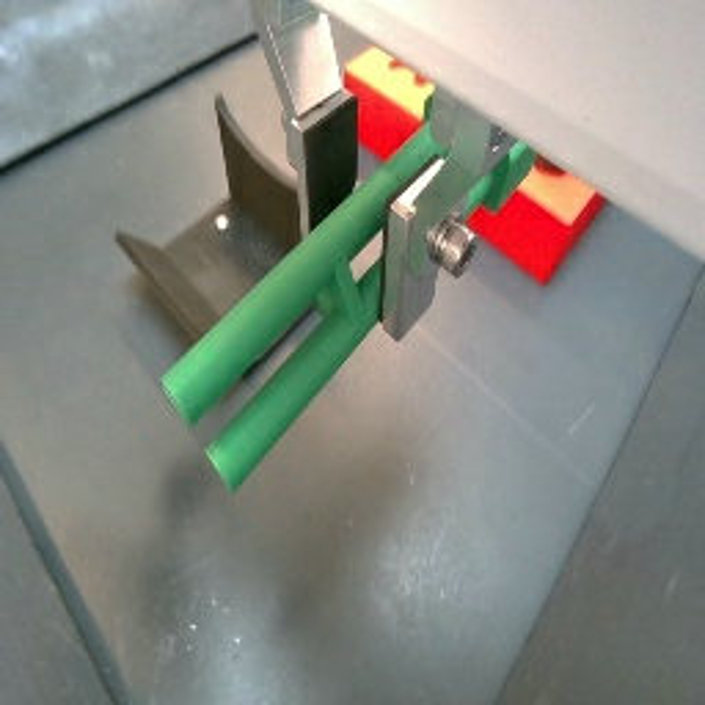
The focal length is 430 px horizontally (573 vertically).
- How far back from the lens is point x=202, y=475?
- About 26.5 cm.
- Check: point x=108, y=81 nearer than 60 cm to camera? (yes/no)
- Yes.
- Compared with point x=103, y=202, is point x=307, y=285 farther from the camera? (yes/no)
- No.
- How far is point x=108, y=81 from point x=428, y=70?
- About 46.5 cm.
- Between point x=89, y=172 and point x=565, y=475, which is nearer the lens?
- Point x=565, y=475.
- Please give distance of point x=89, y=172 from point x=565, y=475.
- About 43.9 cm.
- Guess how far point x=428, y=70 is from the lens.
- About 7.8 cm.
